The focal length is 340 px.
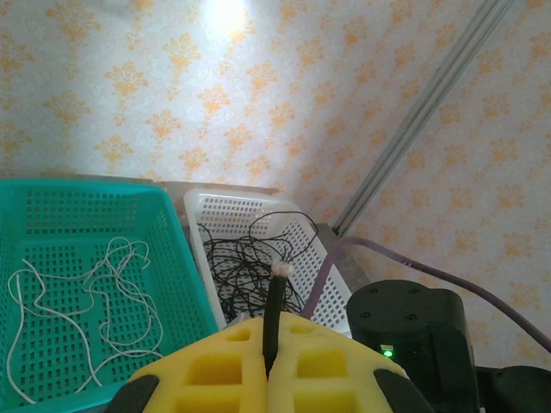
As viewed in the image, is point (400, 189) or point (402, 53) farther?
point (400, 189)

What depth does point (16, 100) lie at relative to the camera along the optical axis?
461 mm

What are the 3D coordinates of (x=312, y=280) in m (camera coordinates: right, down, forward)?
(0.082, 0.144, 0.670)

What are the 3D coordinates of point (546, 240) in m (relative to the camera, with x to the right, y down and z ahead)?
(0.494, 0.060, 0.603)

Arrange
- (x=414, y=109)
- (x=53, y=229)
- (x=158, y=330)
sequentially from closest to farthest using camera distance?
(x=158, y=330) < (x=53, y=229) < (x=414, y=109)

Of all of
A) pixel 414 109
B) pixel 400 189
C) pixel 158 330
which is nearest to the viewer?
pixel 158 330

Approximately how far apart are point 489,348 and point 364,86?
58.6 cm

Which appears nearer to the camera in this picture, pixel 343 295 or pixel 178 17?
pixel 178 17

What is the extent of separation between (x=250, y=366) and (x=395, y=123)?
0.83 meters

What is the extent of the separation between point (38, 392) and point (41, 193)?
284mm

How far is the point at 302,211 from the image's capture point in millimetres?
893

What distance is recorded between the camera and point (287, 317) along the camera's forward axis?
88 millimetres

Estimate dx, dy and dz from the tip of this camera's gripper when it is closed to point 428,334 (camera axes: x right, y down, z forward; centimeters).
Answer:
(8.8, 3.7, 9.7)

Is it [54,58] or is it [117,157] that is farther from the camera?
[117,157]

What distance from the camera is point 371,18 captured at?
0.59 metres

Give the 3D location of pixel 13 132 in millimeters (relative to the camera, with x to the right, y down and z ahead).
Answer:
(-375, -108, 487)

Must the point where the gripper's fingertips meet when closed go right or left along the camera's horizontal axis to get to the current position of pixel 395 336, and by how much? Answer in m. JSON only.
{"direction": "right", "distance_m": 0.069}

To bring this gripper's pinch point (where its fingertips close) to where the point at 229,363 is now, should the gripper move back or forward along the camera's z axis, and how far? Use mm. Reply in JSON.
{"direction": "back", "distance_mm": 22}

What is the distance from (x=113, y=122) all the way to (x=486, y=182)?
28.09 inches

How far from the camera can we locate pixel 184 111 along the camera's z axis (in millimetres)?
574

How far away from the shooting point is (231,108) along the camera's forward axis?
0.61 meters

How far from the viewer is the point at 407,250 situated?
833 mm

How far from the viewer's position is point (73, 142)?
20.92 inches

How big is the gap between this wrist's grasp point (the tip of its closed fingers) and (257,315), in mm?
545

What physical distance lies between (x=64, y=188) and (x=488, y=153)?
0.79 meters

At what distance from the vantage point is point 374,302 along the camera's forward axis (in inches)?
8.71

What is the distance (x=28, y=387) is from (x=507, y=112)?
891 millimetres
